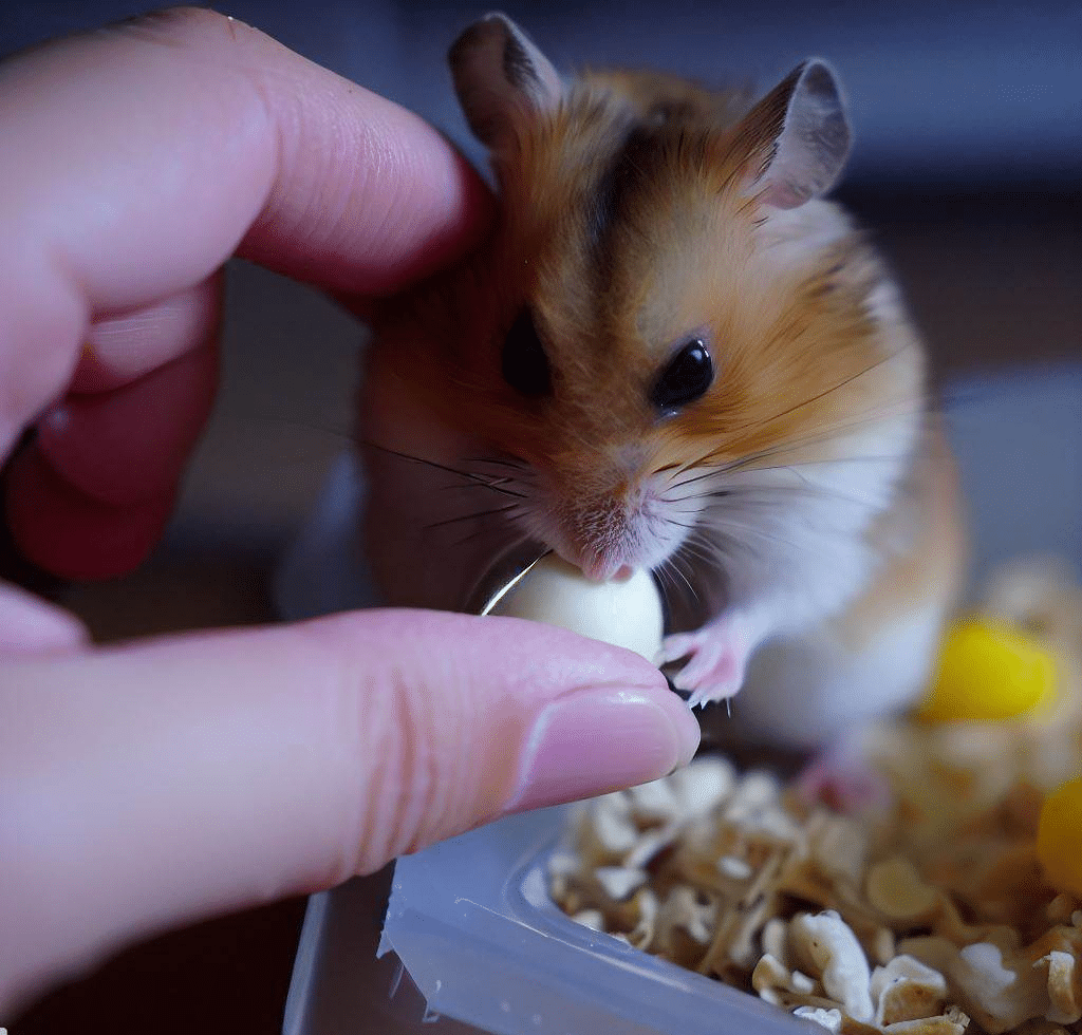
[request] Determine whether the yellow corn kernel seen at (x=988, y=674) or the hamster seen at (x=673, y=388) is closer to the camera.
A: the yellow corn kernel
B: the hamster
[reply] B
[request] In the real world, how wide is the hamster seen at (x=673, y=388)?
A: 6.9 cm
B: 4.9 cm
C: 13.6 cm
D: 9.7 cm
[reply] B
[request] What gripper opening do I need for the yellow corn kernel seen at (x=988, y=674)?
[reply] 1.1 cm
